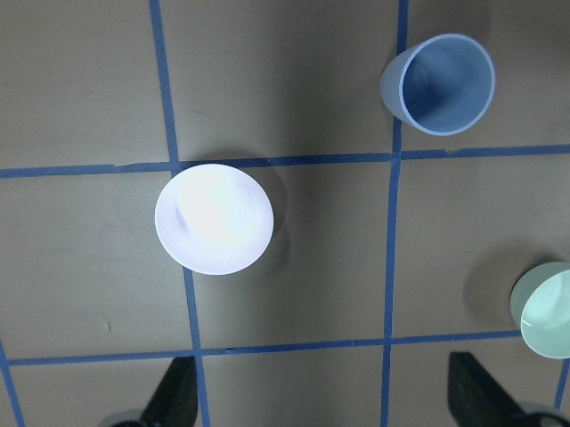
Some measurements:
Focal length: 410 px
If I'm looking through this camera, how far away is the spot at x=295, y=389? Tell me briefly. Answer: I'd estimate 536 millimeters.
distance camera the spot at x=291, y=29
Tell me briefly. Answer: It's 406 millimeters away.
In this picture, how far from the camera is the spot at x=179, y=343? Tell me briefly. Answer: The camera is 509 millimeters from the spot at x=179, y=343.
For this image, determine the depth of the spot at x=501, y=278. Tell me briefly. Answer: 501 millimeters.
Report the depth value at the spot at x=78, y=249. Tell me briefly. Answer: Estimated at 466 millimeters.
Please tell me the depth of the spot at x=327, y=149 as seen from the camera. Tell me briefly. Answer: Roughly 443 millimeters from the viewpoint.
Depth to the spot at x=504, y=108, please. Tell me briefly. Answer: Maybe 439 millimeters.
Quick check: how far is the spot at x=327, y=149 from the spot at x=504, y=108? Tell me briefly. Answer: Estimated: 193 millimeters.
